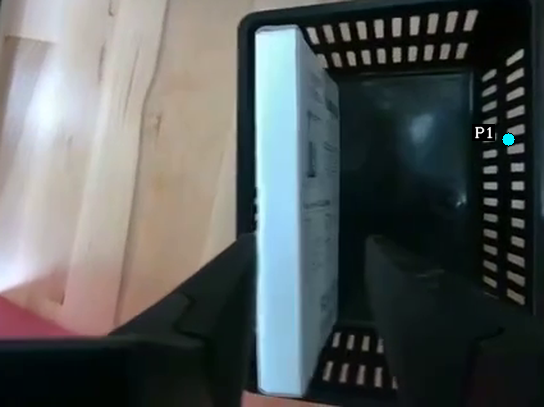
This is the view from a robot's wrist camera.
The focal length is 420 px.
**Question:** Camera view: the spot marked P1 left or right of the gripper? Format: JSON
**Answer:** {"value": "right"}

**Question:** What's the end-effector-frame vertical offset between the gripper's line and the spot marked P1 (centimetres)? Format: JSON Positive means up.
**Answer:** {"up_cm": 1.5}

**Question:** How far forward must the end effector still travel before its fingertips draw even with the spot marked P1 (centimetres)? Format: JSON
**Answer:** {"value_cm": 6.5}

